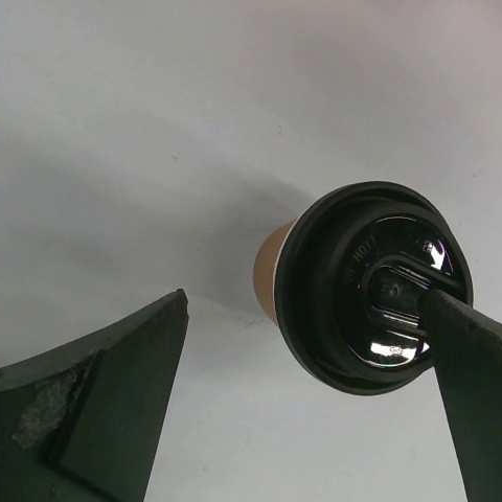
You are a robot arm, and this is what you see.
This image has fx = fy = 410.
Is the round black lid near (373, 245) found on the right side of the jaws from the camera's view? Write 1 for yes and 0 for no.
1
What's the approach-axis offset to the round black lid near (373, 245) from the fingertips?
It's 17 mm.
